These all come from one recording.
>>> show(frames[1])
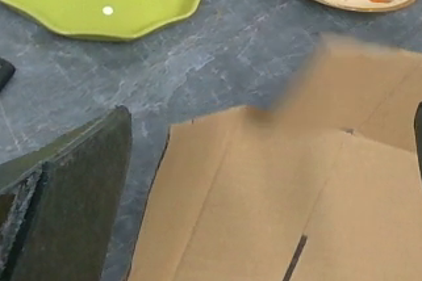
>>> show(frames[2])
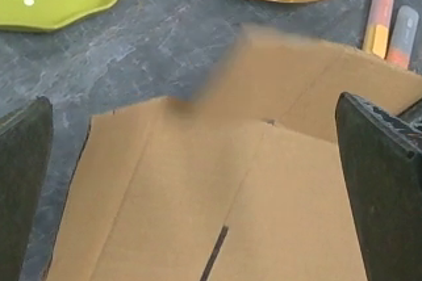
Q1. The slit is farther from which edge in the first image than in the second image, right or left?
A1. left

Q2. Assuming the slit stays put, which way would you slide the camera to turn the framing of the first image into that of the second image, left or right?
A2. right

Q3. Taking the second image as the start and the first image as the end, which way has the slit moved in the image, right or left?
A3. right

